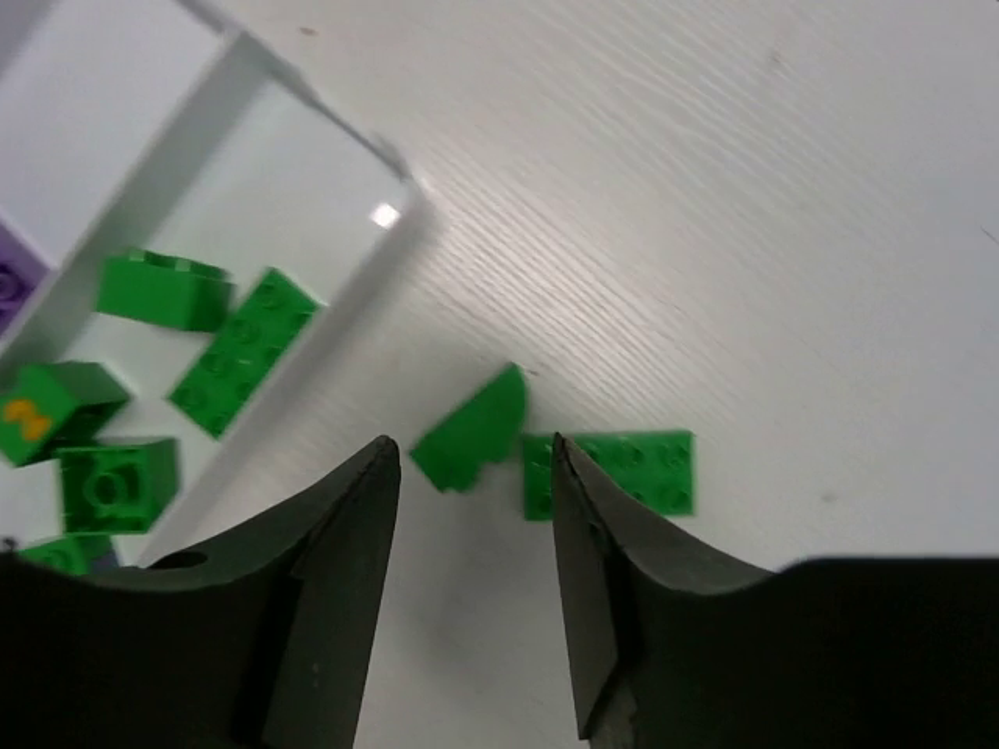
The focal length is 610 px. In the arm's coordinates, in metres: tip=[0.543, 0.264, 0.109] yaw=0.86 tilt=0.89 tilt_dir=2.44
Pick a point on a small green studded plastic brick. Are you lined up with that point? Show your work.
Small green studded plastic brick: pixel (147, 287)
Where the gripper would land if it went straight down: (483, 434)
Error right in the image ≈ -0.111 m
Error up in the image ≈ 0.048 m
Image right, in the arm's axes = (cos(yaw), sin(yaw)) = (cos(0.86), sin(0.86)) = (0.652, 0.758)
Image up, in the arm's axes = (-sin(yaw), cos(yaw)) = (-0.758, 0.652)
Move = error right · image right + error up · image up = -0.111 · (0.652, 0.758) + 0.048 · (-0.758, 0.652) = (-0.109, -0.053) m
Goal = tip + move = (0.543, 0.264) + (-0.109, -0.053) = (0.434, 0.211) m
Length of the move = √((-0.109)² + (-0.053)²) = 0.121 m
Lined up (within 0.02 m)? 0.121 ≥ 0.02, so no
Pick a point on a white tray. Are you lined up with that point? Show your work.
White tray: pixel (220, 180)
Where the gripper would land if it went straight down: (483, 434)
Error right in the image ≈ -0.099 m
Error up in the image ≈ 0.093 m
Image right, in the arm's axes = (cos(yaw), sin(yaw)) = (cos(0.86), sin(0.86)) = (0.652, 0.758)
Image up, in the arm's axes = (-sin(yaw), cos(yaw)) = (-0.758, 0.652)
Move = error right · image right + error up · image up = -0.099 · (0.652, 0.758) + 0.093 · (-0.758, 0.652) = (-0.135, -0.014) m
Goal = tip + move = (0.543, 0.264) + (-0.135, -0.014) = (0.408, 0.250) m
Length of the move = √((-0.135)² + (-0.014)²) = 0.136 m
Lined up (within 0.02 m)? 0.136 ≥ 0.02, so no
